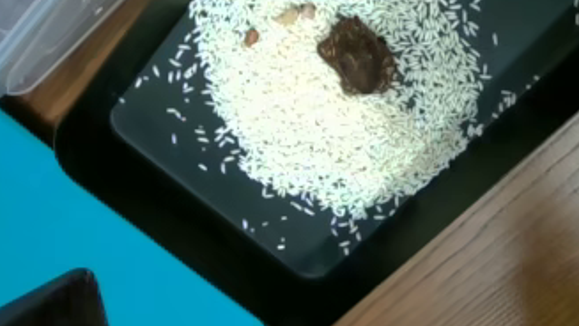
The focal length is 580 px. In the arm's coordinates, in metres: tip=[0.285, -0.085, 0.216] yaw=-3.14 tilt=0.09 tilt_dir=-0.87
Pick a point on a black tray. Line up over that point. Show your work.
Black tray: at (567, 15)
Where the gripper would land: (403, 9)
Error right in the picture: about 0.086 m
Error up in the picture: about 0.000 m
Picture right, in the arm's axes = (cos(yaw), sin(yaw)) = (cos(-3.14), sin(-3.14)) = (-1.000, -0.002)
Picture up, in the arm's axes = (-sin(yaw), cos(yaw)) = (0.002, -1.000)
Move = error right * picture right + error up * picture up = 0.086 * (-1.000, -0.002) + 0.000 * (0.002, -1.000) = (-0.086, 0.000) m
New position = tip + move = (0.285, -0.085) + (-0.086, 0.000) = (0.199, -0.085) m
Distance to move = sqrt((-0.086)^2 + 0.000^2) = 0.086 m
Lined up to begin with (within 0.02 m)? 0.086 >= 0.02, so no
